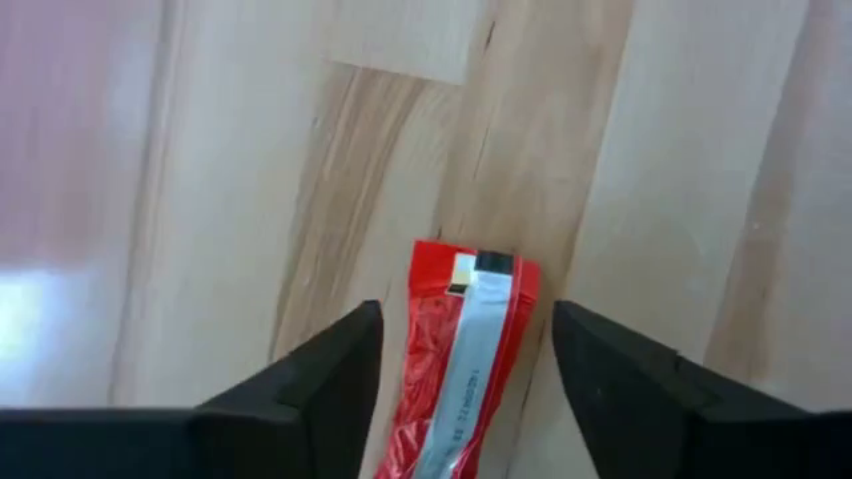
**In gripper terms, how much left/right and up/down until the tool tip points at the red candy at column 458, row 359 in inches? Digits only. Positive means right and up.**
[-0.1, -0.5]

